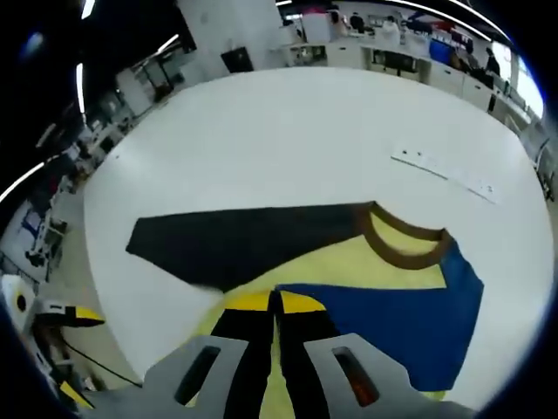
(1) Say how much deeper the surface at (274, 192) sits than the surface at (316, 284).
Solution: The surface at (274, 192) is 3.8 in farther back.
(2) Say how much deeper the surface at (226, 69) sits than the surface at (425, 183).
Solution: The surface at (226, 69) is 50.7 in farther back.
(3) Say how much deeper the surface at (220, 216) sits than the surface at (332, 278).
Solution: The surface at (220, 216) is 3.7 in farther back.
